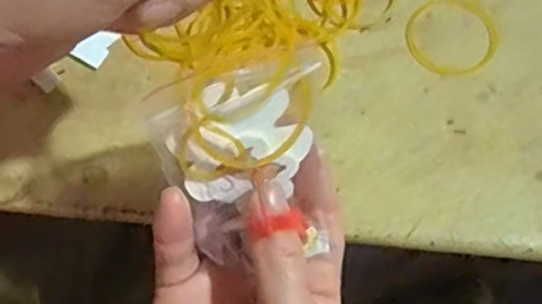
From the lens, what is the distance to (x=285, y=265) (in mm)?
249

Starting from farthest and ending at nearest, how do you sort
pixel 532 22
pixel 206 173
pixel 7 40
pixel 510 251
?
pixel 532 22, pixel 510 251, pixel 206 173, pixel 7 40

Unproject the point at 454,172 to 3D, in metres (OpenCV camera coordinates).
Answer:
(0.091, 0.010, 0.318)

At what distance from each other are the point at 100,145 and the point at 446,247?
0.175 m

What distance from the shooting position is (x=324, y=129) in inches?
12.88

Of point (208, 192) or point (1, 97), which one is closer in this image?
point (208, 192)

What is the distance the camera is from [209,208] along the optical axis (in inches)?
10.86

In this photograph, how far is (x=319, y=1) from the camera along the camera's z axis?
1.172 feet

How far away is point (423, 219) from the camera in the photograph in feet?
1.016

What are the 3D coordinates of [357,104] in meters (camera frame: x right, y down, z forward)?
(0.045, -0.025, 0.332)

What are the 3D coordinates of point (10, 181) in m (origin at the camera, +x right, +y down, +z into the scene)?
(-0.126, 0.014, 0.314)

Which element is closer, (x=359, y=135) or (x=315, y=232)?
(x=315, y=232)

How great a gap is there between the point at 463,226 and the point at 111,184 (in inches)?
6.68

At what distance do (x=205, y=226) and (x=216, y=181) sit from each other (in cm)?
2.7

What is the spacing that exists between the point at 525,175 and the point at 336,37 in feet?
0.393

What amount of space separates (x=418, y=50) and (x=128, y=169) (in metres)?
0.164

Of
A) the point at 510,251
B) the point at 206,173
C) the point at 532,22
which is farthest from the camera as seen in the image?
the point at 532,22

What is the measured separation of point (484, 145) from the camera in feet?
1.061

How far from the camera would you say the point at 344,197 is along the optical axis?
12.34 inches

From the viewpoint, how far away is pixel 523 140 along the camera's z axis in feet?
1.064

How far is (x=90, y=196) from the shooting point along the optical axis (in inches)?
12.28

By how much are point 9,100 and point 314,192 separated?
0.171m

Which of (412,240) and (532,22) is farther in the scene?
(532,22)
